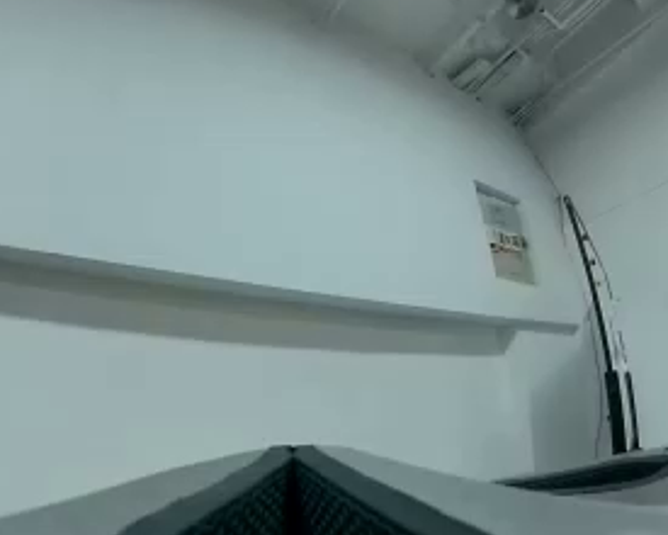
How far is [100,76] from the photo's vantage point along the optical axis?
1.025m

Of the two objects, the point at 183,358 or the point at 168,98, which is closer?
the point at 183,358

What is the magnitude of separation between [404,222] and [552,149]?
180.8 cm

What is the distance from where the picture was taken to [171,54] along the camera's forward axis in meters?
1.213

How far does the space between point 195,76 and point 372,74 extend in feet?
3.328

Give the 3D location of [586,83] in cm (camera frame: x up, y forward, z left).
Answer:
(130.4, 227.1, -184.6)

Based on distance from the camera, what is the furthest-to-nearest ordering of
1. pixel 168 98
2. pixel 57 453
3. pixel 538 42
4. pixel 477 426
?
pixel 538 42 → pixel 477 426 → pixel 168 98 → pixel 57 453

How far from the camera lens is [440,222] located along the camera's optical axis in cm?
168.0

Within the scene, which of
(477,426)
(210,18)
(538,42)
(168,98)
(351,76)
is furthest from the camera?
(538,42)

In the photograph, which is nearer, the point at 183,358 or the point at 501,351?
the point at 183,358

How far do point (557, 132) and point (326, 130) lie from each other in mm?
2021

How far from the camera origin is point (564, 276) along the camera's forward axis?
2.233 meters

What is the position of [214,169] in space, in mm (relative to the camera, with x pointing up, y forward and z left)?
(329, 1144, 388)

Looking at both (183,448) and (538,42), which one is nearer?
(183,448)

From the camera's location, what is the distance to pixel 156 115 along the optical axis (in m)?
1.094

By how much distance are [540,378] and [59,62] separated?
100.59 inches

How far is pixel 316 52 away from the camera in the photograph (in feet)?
5.515

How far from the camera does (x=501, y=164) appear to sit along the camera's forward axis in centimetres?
227.3

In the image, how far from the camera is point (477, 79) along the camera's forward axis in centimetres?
233.7

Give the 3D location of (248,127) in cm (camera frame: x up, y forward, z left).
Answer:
(52.1, 128.2, 30.7)

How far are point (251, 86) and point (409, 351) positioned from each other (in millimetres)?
1269

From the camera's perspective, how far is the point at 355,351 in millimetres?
1376

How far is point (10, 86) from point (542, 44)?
307.2 centimetres
